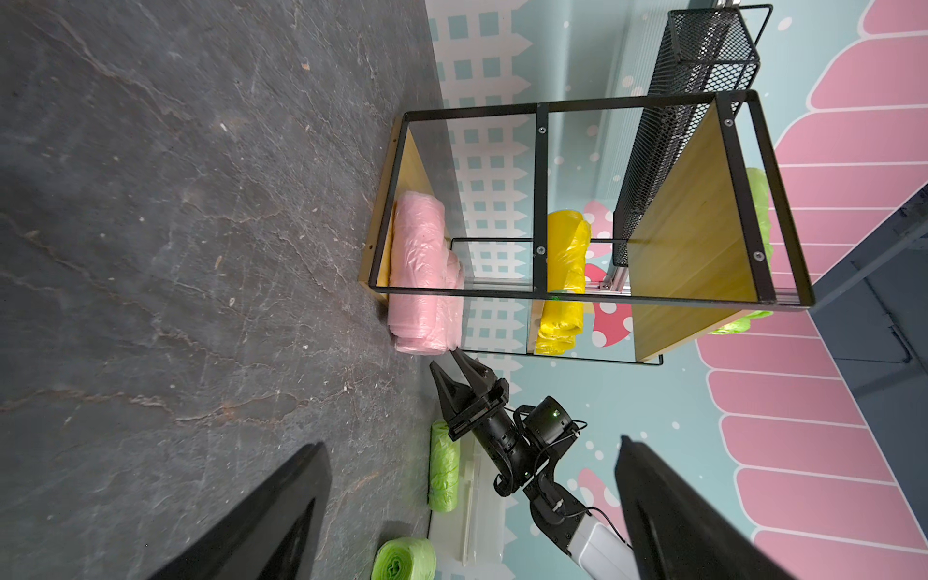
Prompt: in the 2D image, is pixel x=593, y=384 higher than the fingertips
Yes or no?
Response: Yes.

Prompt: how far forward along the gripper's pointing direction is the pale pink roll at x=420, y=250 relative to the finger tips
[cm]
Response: Around 25.5 centimeters.

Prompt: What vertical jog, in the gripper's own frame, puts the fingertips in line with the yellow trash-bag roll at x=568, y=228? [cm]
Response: Down by 2.8 centimeters.

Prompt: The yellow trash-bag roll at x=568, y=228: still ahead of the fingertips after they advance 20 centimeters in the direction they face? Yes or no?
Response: Yes.

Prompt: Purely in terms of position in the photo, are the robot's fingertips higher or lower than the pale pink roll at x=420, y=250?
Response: Lower.

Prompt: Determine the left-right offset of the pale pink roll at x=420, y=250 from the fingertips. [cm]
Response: Left by 4.9 centimeters.

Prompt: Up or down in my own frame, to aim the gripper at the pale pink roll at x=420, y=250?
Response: Down.

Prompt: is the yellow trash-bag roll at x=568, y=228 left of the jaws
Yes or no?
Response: No.

